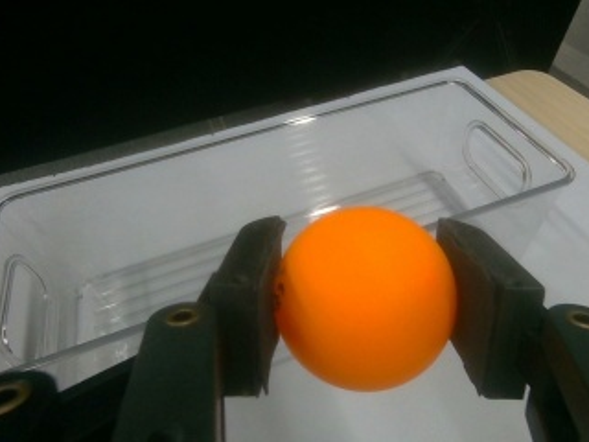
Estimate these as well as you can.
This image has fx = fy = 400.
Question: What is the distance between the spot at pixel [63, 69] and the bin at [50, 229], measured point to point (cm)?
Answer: Just about 102.2 centimetres.

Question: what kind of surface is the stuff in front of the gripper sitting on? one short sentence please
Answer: it's sitting on a white surface, with a bit of light wood showing at the right.

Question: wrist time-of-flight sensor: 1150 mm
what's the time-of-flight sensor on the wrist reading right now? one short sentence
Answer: the wrist time-of-flight sensor reads 1150 mm.

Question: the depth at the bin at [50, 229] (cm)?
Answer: Somewhere near 21.6 centimetres.

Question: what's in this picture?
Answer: a dark gripper is holding an orange ball in front of a clear plastic container on a white surface.

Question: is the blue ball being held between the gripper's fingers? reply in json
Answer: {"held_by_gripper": true, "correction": "the ball is orange, not blue"}

